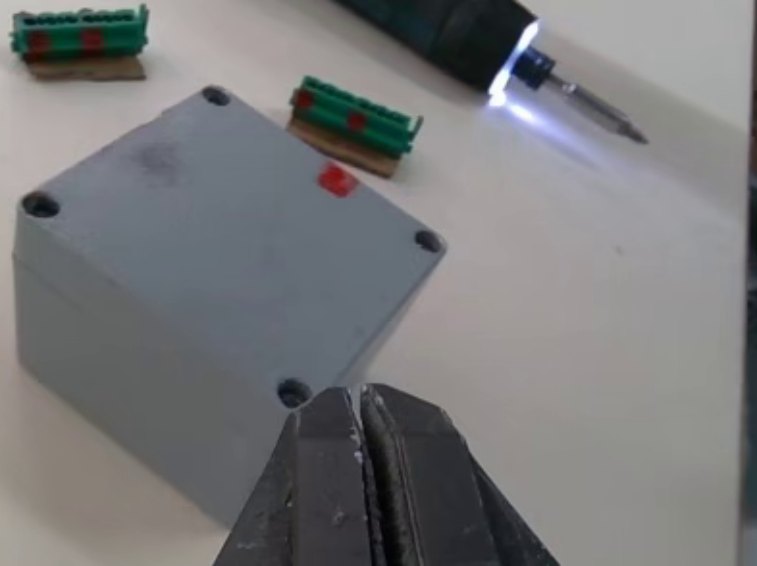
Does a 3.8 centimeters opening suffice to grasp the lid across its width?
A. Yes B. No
B.
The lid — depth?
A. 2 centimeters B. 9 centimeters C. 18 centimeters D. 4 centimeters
C.
